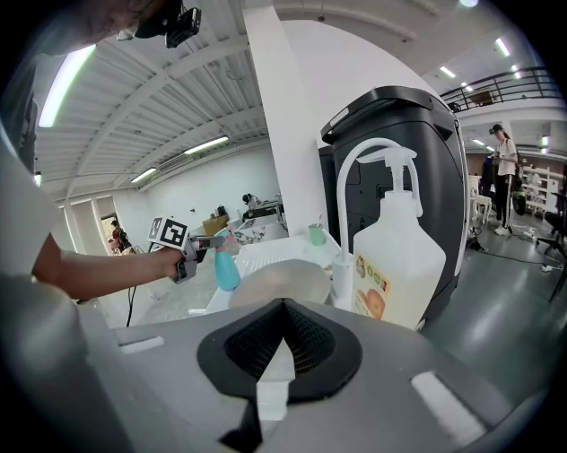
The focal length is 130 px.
the spot at pixel (242, 127) distance from the white pump bottle at (397, 259) = 409 centimetres
